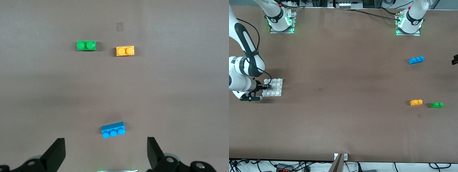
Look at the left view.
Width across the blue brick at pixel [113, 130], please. around 2.1 in
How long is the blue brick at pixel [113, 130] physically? around 3.8 in
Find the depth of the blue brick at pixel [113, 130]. around 22.1 in
